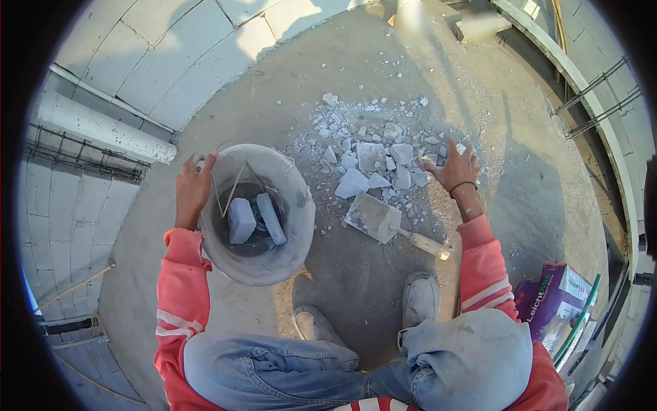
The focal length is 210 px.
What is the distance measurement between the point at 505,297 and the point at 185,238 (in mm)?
534

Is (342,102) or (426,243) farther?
(342,102)

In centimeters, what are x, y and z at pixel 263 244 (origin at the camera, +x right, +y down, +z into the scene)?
(-21.0, 10.0, 54.8)

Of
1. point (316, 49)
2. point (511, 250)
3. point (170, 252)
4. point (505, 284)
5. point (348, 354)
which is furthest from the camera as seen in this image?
point (316, 49)

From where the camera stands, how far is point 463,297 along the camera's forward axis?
0.345m

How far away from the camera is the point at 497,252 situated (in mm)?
310

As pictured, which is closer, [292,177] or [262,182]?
[292,177]

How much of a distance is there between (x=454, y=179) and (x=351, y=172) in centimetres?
27.4

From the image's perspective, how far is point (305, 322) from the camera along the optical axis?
20.47 inches

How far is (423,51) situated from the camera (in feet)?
1.981

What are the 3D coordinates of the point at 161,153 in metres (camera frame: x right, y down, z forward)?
(-0.721, -0.219, 0.597)

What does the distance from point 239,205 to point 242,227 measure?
0.052 metres

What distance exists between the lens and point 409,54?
610 mm

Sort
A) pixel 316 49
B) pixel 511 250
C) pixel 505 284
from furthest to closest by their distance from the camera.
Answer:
pixel 316 49, pixel 511 250, pixel 505 284

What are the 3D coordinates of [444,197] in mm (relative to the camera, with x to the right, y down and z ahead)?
(293, -29, 543)

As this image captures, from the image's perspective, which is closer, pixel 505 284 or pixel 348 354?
pixel 505 284

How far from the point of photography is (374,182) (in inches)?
21.89

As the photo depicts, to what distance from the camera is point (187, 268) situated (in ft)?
0.814

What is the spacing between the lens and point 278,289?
585 mm

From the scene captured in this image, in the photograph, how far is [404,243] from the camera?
21.54 inches

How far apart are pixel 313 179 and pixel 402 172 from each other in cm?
24.7

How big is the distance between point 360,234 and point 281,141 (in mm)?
375

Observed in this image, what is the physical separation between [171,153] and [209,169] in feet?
2.031
